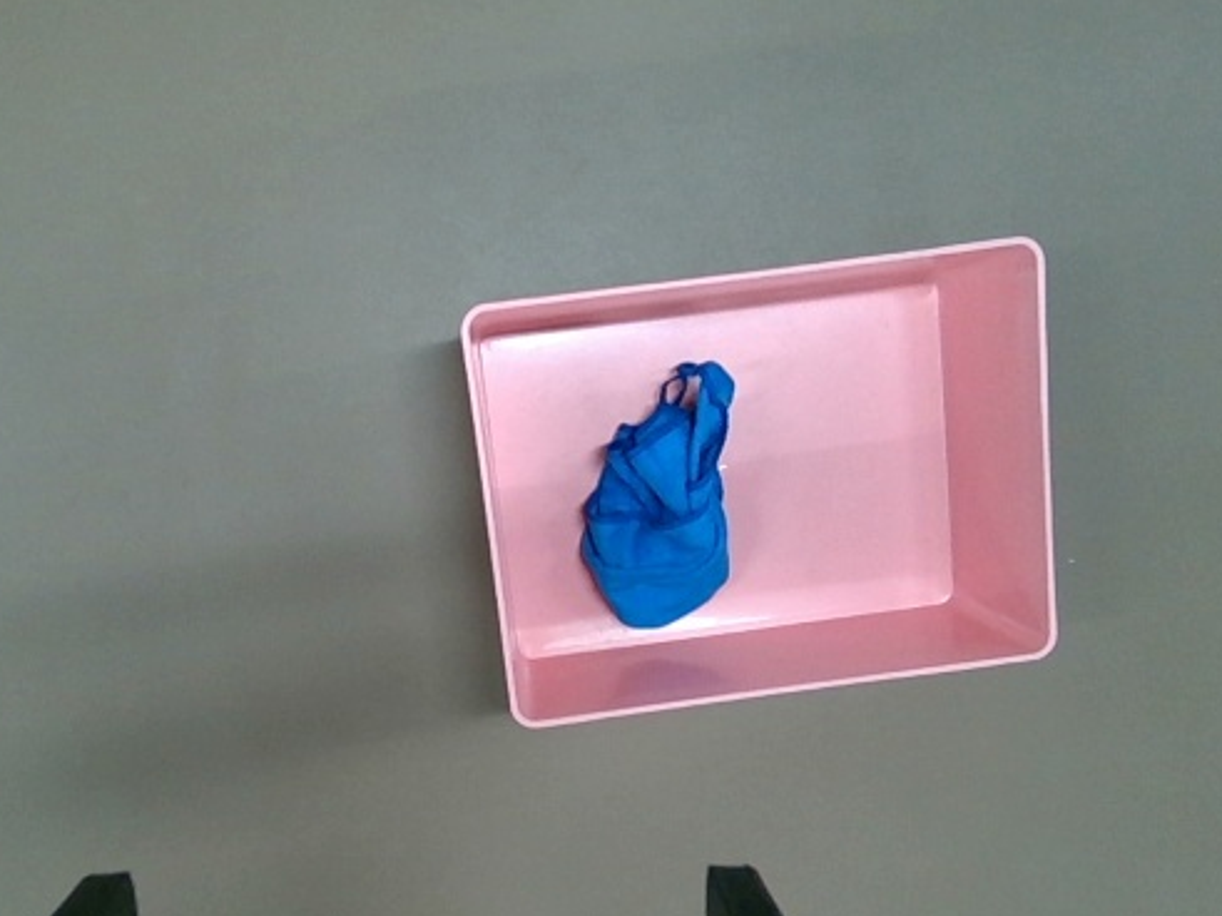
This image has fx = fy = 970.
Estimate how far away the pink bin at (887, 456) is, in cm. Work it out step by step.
Physical size ≈ 33.0 cm
Edge pixels: (489, 518), (1045, 449)
Size in pixels = √((1045 - 489)² + (518 - 449)²) = 560 px
Distance = focal length × physical size / size in pixels = 970 × 33.0 / 560 = 57.2 cm
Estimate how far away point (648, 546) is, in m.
0.611
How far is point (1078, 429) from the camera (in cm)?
62.9
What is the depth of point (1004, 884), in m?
0.683
